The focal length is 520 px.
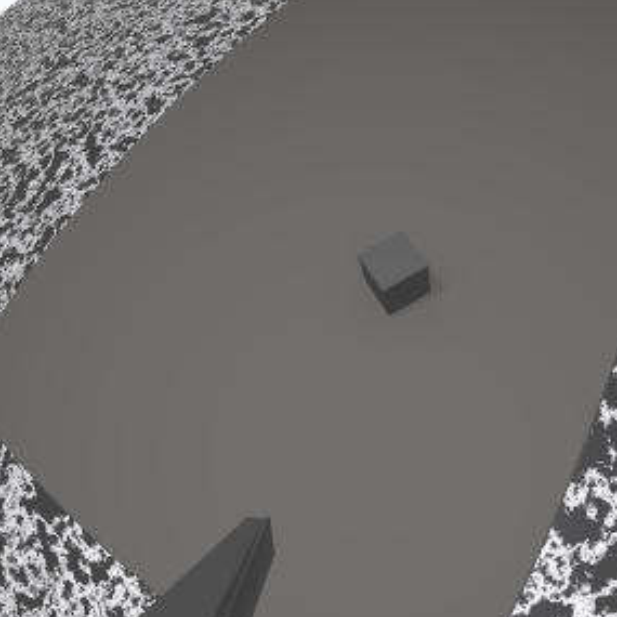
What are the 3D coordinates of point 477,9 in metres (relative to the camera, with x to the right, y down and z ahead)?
(0.179, -0.348, 0.513)

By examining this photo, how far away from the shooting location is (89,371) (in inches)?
15.71

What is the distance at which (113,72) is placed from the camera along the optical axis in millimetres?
2163

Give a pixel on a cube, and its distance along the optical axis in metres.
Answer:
(395, 271), 0.329 metres

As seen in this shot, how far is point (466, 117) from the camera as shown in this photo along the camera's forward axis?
0.427 meters

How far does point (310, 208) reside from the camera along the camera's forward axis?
1.368 ft

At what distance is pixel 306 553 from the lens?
0.960ft

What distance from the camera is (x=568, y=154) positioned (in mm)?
381

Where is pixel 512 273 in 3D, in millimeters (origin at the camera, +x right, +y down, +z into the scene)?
(141, -24, 343)

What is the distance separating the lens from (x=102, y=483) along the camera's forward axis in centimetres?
35.0

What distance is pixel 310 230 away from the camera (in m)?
0.406

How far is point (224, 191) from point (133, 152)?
0.475ft
